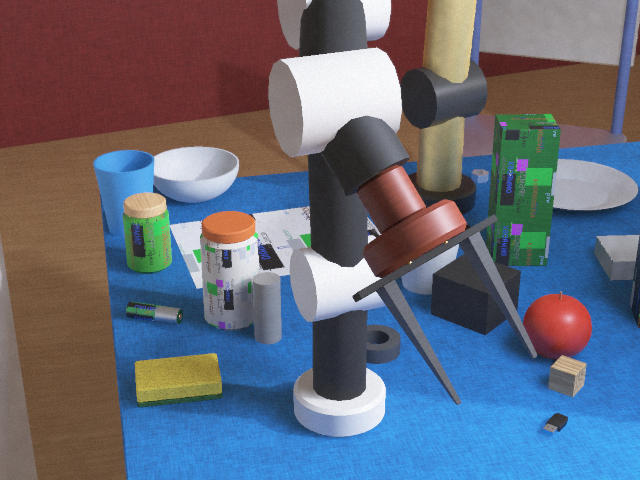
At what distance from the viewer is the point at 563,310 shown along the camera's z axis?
1240mm

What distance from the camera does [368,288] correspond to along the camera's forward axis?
814mm

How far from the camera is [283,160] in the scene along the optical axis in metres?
3.766

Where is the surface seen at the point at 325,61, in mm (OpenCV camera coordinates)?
(4, -138, 823)

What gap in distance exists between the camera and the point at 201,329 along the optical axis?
4.402 ft

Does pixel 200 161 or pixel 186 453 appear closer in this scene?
pixel 186 453

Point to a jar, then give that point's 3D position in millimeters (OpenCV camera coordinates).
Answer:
(147, 233), at (-234, -9, 1442)

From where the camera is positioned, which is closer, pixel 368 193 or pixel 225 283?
pixel 368 193

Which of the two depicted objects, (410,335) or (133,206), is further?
(133,206)

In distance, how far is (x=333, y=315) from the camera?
3.573 feet

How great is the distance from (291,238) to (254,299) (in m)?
0.294

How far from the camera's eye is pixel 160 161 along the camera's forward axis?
1.734m

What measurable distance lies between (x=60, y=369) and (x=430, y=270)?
1.427m

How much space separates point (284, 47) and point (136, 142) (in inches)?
28.02

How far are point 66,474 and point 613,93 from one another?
3.022 m

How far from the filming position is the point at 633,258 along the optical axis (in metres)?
1.448

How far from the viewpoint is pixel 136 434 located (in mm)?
1146

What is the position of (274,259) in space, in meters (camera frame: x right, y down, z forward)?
(-0.065, 0.028, 1.513)

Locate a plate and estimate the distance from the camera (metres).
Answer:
(591, 186), 1.734 metres
